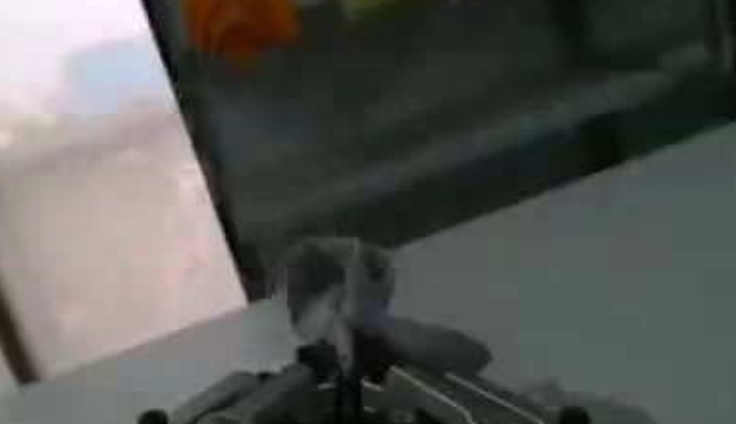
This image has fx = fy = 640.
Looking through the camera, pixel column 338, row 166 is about 1.30 m away.
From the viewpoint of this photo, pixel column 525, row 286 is 0.52 m away.
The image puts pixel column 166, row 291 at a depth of 1.71 m.
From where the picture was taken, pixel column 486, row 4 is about 1.55 m away.
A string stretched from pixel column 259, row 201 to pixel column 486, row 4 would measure 0.76 m.
